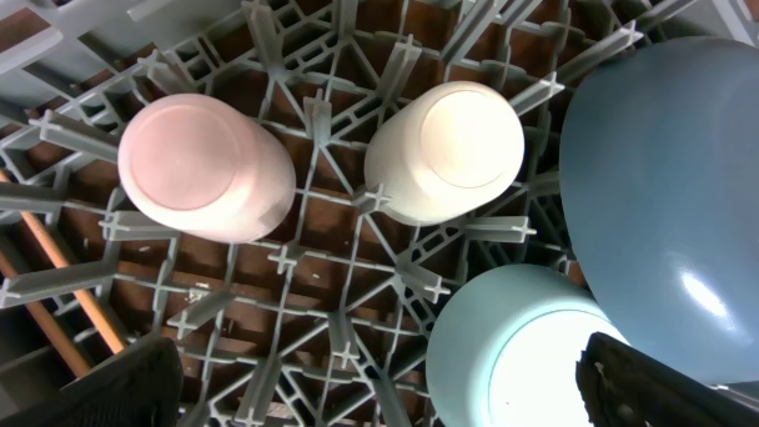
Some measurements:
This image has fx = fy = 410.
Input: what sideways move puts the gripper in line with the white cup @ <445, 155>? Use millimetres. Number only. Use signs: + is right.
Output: 31
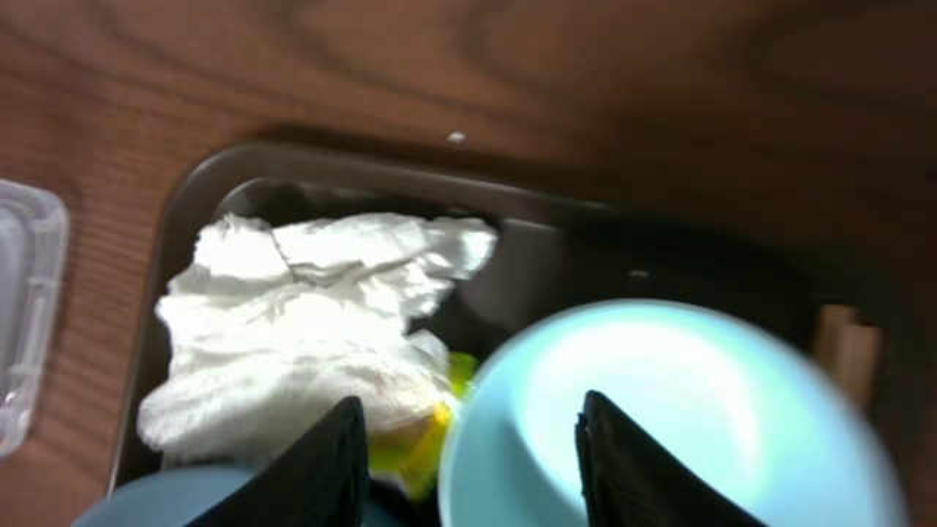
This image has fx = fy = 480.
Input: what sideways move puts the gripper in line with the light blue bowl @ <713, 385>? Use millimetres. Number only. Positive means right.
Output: 77
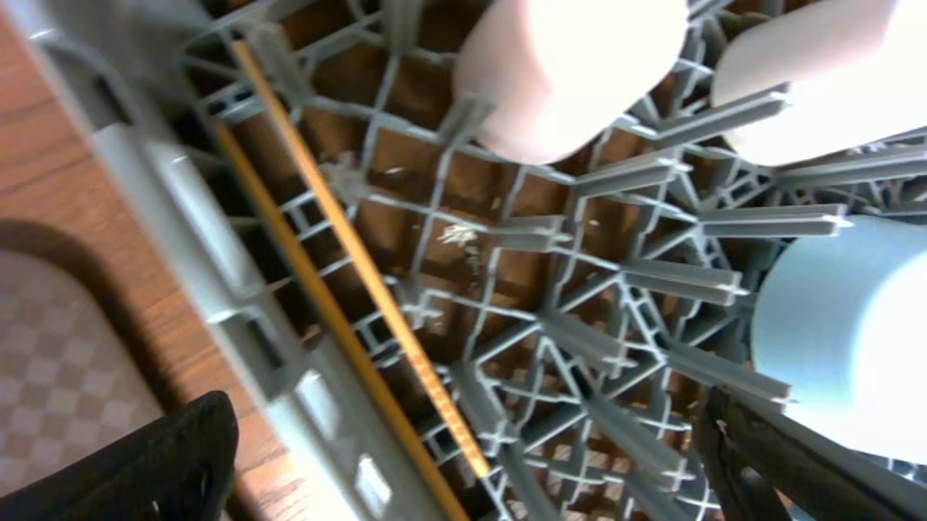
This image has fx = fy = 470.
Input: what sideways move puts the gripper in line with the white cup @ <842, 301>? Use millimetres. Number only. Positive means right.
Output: 165
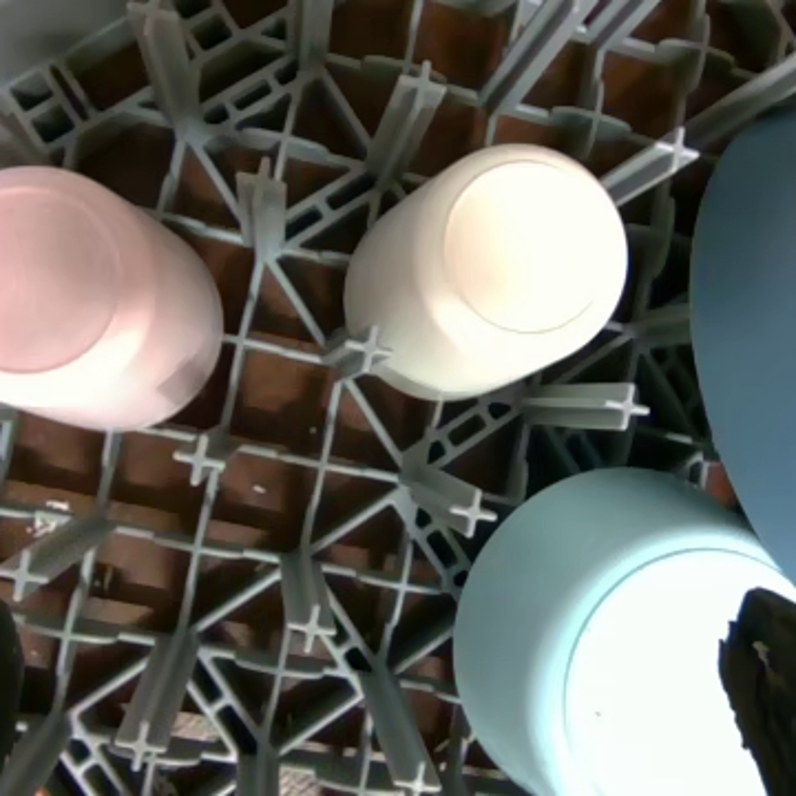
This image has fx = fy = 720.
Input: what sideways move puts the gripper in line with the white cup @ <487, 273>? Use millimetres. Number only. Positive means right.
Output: 31
